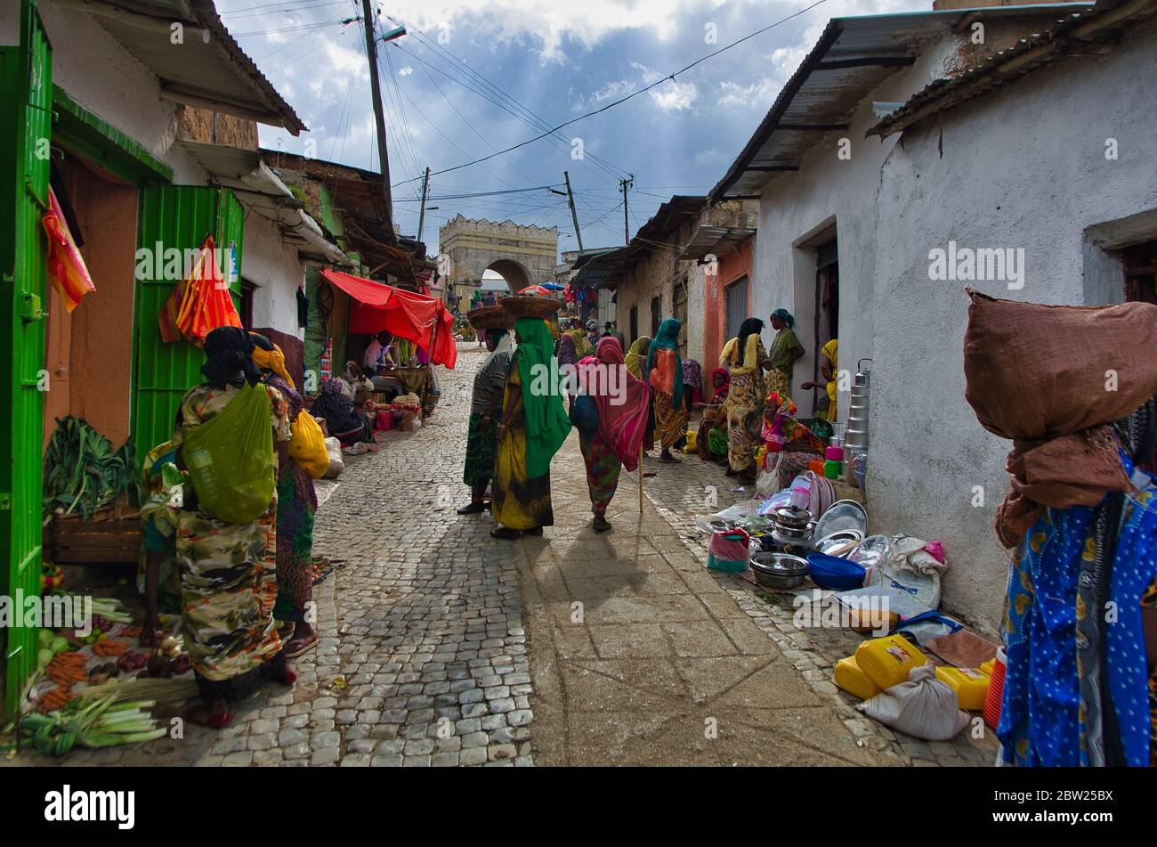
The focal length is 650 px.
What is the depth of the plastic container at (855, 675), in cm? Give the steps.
Opposite edges: (837, 661), (869, 698)
Physical span ≈ 23.4 cm
Span in pixels = √((869 - 837)² + (698 - 661)²) = 49 px
Distance = focal length × physical span / span in pixels = 650 × 23.4 / 49 = 310.4 cm
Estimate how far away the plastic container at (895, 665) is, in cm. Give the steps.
Opposite edges: (866, 676), (909, 641)
Physical span ≈ 26.1 cm
Span in pixels = √((909 - 866)² + (676 - 641)²) = 55 px
Distance = focal length × physical span / span in pixels = 650 × 26.1 / 55 = 308.5 cm
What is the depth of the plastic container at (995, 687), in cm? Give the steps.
Opposite edges: (1003, 646), (987, 724)
Physical span ≈ 30.5 cm
Span in pixels = √((1003 - 987)² + (724 - 646)²) = 80 px
Distance = focal length × physical span / span in pixels = 650 × 30.5 / 80 = 247.8 cm
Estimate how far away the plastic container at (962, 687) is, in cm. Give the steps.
Opposite edges: (936, 676), (989, 676)
Physical span ≈ 24.8 cm
Span in pixels = 989 - 936 = 53 px
Distance = focal length × physical span / span in pixels = 650 × 24.8 / 53 = 304.2 cm
